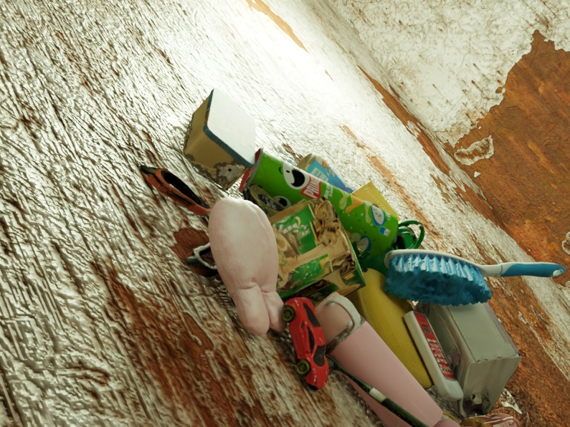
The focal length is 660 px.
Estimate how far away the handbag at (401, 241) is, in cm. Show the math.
Edges: (363, 270), (422, 224)
Actual size across the view: about 12.4 cm
Size in the image = sqrt((422 - 363)^2 + (270 - 224)^2) = 75 px
Depth = focal length * actual size / size in the image = 660 * 12.4 / 75 = 109.1 cm
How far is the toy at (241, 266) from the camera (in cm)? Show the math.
Edges: (234, 198), (261, 335)
Actual size across the view: about 15.7 cm
Size in the image = sqrt((261 - 234)^2 + (335 - 198)^2) = 140 px
Depth = focal length * actual size / size in the image = 660 * 15.7 / 140 = 74.0 cm
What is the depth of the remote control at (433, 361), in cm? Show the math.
Edges: (411, 310), (454, 401)
Actual size across the view: about 14.1 cm
Size in the image = sqrt((454 - 411)^2 + (401 - 310)^2) = 101 px
Depth = focal length * actual size / size in the image = 660 * 14.1 / 101 = 92.1 cm
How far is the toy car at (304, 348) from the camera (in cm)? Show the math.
Edges: (295, 297), (320, 388)
Actual size across the view: about 10.7 cm
Size in the image = sqrt((320 - 295)^2 + (388 - 297)^2) = 94 px
Depth = focal length * actual size / size in the image = 660 * 10.7 / 94 = 75.1 cm
